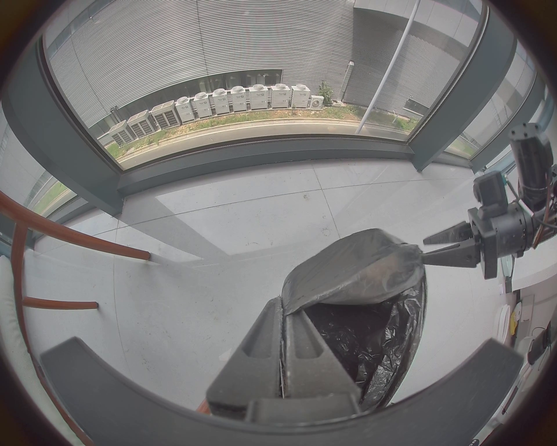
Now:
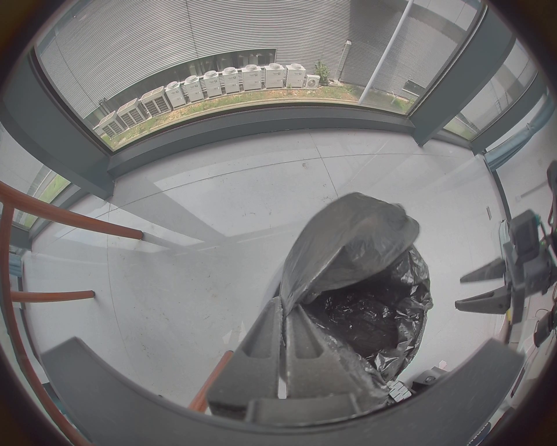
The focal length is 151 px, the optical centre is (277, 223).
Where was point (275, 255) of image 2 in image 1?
[275, 282]
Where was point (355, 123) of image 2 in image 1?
[355, 153]
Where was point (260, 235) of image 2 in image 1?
[262, 263]
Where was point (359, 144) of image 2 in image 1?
[359, 174]
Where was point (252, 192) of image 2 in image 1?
[256, 221]
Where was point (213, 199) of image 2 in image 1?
[219, 226]
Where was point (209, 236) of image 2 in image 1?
[214, 261]
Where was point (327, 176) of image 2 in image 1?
[327, 207]
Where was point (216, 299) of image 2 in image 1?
[218, 321]
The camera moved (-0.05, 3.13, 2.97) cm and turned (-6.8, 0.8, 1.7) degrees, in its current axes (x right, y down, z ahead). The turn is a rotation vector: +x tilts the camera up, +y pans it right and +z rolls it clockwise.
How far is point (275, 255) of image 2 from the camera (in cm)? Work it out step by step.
Match in image 1: (275, 282)
Lens distortion: small
With the camera's turn undone = (275, 282) rotated by (6.8, -0.8, -1.7) degrees = (274, 262)
Parallax in y = 262 - 255 = 7 px, too small to triangulate
Depth by eye ~ 37.3 cm
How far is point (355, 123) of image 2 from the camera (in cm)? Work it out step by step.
Match in image 1: (355, 153)
Lens distortion: too large to triangulate
Depth by eye ~ 48.8 cm
